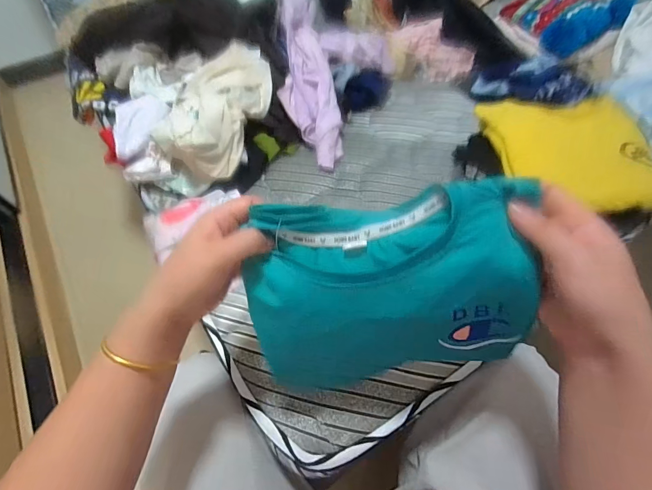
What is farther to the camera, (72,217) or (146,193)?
(72,217)

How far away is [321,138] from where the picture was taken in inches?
24.50

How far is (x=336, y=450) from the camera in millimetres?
415

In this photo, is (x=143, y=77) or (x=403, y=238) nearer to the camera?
(x=403, y=238)

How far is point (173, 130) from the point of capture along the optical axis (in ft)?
1.83

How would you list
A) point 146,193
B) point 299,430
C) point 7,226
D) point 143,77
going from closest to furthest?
point 299,430 < point 146,193 < point 143,77 < point 7,226

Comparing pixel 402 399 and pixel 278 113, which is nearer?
pixel 402 399

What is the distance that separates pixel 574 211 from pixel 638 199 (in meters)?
0.36

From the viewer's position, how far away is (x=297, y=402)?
0.45 meters

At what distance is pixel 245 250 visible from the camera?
30.1 cm

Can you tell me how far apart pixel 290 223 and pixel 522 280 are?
0.20 metres

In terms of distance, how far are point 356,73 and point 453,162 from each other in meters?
0.26

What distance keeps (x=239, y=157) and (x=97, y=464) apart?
0.45 m

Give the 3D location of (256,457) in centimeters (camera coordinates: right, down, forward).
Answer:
(-8.7, 26.7, 43.7)

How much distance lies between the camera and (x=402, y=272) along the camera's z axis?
0.29 meters

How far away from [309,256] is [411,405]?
0.26 metres

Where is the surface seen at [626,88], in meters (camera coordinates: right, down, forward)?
(0.548, -0.285, 0.636)

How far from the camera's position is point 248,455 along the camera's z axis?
43.4 centimetres

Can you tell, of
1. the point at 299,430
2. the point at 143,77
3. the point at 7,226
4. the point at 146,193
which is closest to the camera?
the point at 299,430

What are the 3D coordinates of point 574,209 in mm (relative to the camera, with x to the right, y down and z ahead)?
(196, -28, 274)

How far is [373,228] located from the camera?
0.955 ft

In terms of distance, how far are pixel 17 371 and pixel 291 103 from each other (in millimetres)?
926

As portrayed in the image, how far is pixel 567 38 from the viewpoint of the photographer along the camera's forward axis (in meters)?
0.72
